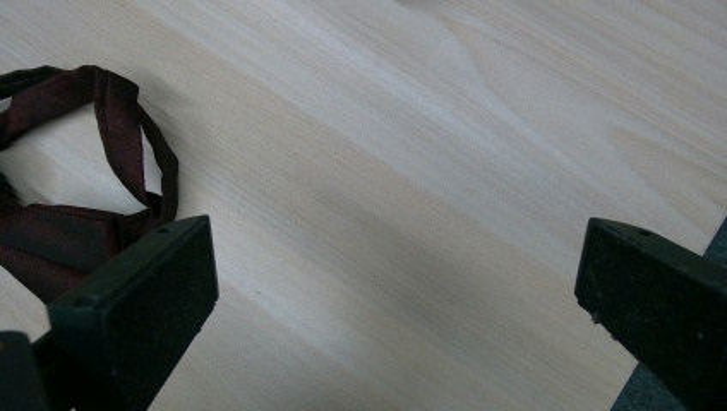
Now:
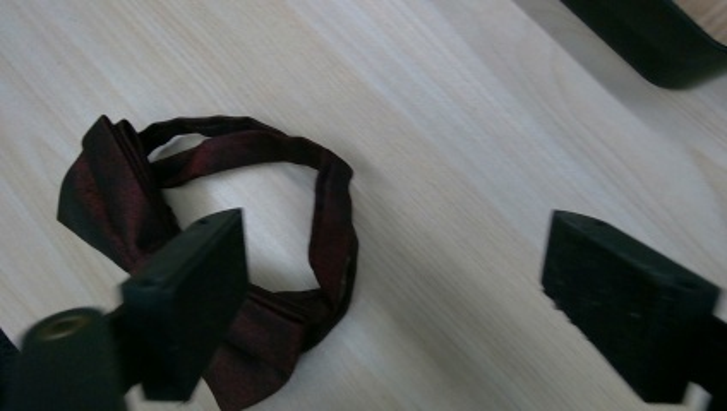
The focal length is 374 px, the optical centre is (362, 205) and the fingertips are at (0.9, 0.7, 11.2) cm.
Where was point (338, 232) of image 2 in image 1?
[128, 136]
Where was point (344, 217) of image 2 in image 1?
[131, 122]
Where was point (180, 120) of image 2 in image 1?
out of view
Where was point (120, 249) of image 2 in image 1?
out of view
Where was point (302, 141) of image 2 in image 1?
[87, 69]
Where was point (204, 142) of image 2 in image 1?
[14, 100]
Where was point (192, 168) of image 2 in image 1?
[10, 127]
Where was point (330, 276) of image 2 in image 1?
[133, 179]
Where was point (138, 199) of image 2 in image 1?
out of view
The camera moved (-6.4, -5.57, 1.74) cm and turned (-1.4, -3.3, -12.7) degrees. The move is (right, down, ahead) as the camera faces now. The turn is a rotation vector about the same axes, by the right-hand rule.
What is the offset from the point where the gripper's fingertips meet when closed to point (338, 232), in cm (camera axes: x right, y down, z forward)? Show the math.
Same point in image 1: (128, 136)
Lens distortion: small
With the camera's turn undone = (128, 136) rotated by (1.4, 3.3, 12.7) degrees = (176, 83)
Parallax in x = 176 - 338 = -162 px
Pixels from centre = 176 - 362 = -186 px
Depth = (focal length * move right - pixels from centre * move ahead) / parallax = (374 * (-6.4) - (-186) * 1.74) / (-162) = (-2393.6 - (-323.64)) / (-162) = -2069.96 / (-162) = 12.8 cm
Right of the camera = (x - centre x) * depth / focal length = (338 - 362) * 12.8 / 374 = -0.8 cm
Down from the camera = (y - centre y) * depth / focal length = (232 - 205) * 12.8 / 374 = 0.9 cm
From the fingertips = (right, down, depth) - fingertips = (-0.8, 0.9, 12.8) - (0.9, 0.7, 11.2) = (-1.7, 0.2, 1.6) cm
Between the fingers? maybe
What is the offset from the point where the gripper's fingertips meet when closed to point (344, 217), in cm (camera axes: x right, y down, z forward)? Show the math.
Same point in image 1: (131, 122)
Lens distortion: small
With the camera's turn undone = (131, 122) rotated by (1.4, 3.3, 12.7) degrees = (182, 70)
Parallax in x = 182 - 344 = -162 px
Pixels from centre = 182 - 362 = -180 px
Depth = (focal length * move right - pixels from centre * move ahead) / parallax = (374 * (-6.4) - (-180) * 1.74) / (-162) = (-2393.6 - (-313.2)) / (-162) = -2080.4 / (-162) = 12.8 cm
Right of the camera = (x - centre x) * depth / focal length = (344 - 362) * 12.8 / 374 = -0.6 cm
Down from the camera = (y - centre y) * depth / focal length = (217 - 205) * 12.8 / 374 = 0.4 cm
From the fingertips = (right, down, depth) - fingertips = (-0.6, 0.4, 12.8) - (0.9, 0.7, 11.2) = (-1.5, -0.3, 1.6) cm
Between the fingers? no
